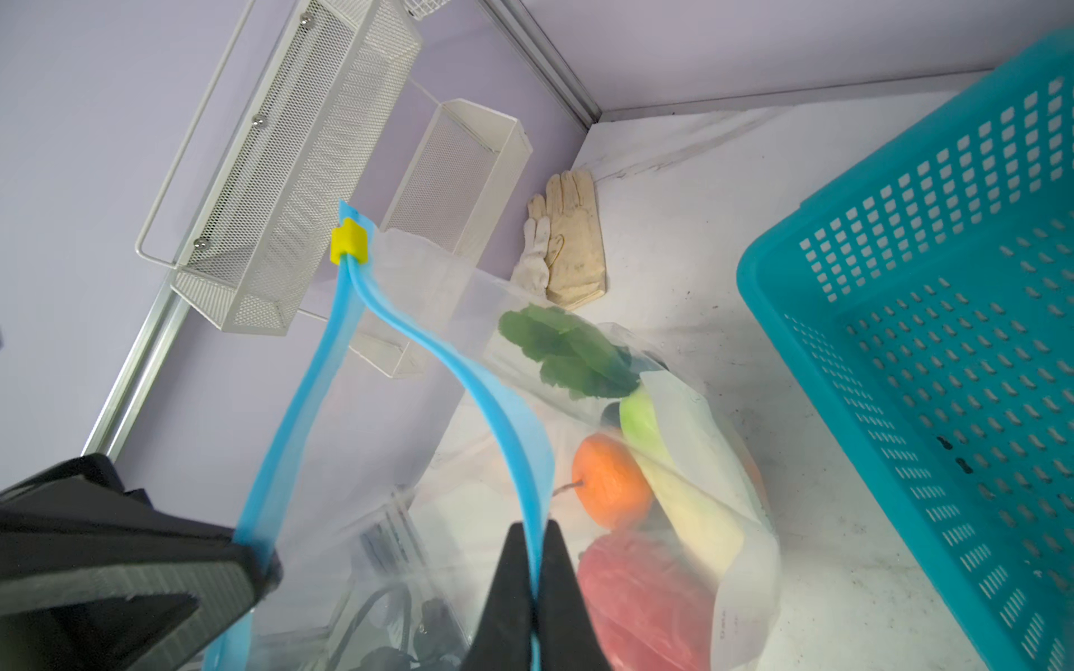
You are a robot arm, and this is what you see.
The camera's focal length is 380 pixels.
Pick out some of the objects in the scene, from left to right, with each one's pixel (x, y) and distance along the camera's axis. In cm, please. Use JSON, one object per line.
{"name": "white mesh basket", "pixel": [322, 103], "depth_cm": 32.3}
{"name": "white mesh basket", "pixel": [457, 185], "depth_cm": 55.7}
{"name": "beige work glove", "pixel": [575, 260], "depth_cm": 56.1}

